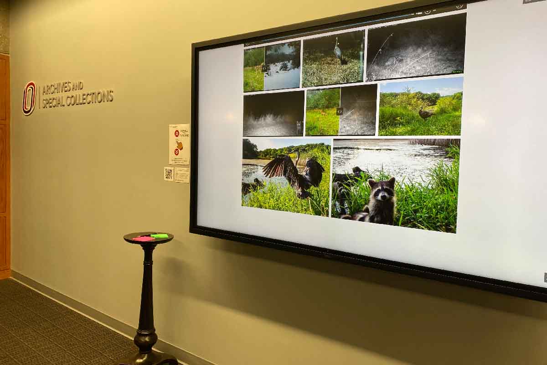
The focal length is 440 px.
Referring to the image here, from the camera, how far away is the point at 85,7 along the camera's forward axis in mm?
3227

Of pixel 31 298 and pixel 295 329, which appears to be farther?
pixel 31 298

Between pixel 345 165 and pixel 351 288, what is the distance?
1.84 ft

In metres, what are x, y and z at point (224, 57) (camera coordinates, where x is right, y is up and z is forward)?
(-0.23, 0.58, 2.06)

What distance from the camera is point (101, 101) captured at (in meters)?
3.11

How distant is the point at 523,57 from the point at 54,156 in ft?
11.1

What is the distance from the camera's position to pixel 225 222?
2.11m

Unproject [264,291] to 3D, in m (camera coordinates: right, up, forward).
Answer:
(-0.05, -0.55, 2.22)

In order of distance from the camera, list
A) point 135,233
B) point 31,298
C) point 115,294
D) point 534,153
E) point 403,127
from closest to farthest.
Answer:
point 534,153
point 403,127
point 135,233
point 115,294
point 31,298

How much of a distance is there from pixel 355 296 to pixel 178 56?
166 cm

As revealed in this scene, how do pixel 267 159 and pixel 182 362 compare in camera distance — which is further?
pixel 182 362

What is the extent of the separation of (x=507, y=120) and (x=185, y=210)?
5.79ft

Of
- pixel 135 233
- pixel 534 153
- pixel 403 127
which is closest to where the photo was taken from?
pixel 534 153

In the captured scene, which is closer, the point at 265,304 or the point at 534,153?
the point at 534,153

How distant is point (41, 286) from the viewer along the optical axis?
3768mm

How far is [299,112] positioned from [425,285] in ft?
2.81

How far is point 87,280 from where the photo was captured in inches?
130

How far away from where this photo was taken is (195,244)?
253 cm

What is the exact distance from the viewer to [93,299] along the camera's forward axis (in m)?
3.24

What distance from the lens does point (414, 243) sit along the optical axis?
5.08ft

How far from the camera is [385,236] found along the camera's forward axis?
161 centimetres

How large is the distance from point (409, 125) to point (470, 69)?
0.86 ft

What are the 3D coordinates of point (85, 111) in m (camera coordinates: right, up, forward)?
(-1.38, 0.52, 3.24)
